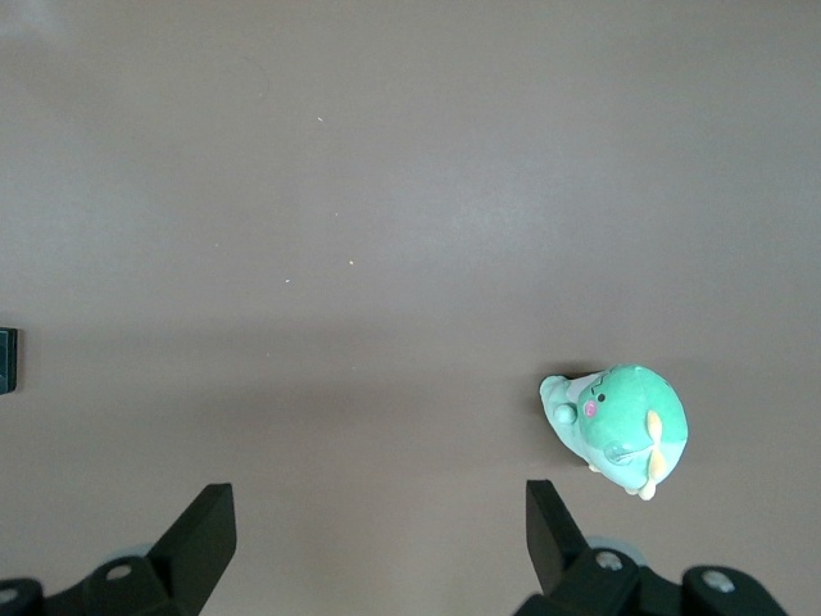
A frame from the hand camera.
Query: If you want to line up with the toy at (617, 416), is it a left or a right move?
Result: right
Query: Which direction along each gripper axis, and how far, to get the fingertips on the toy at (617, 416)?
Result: right: 210 mm, down: 79 mm and forward: 304 mm
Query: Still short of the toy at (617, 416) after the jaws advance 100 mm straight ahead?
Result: yes
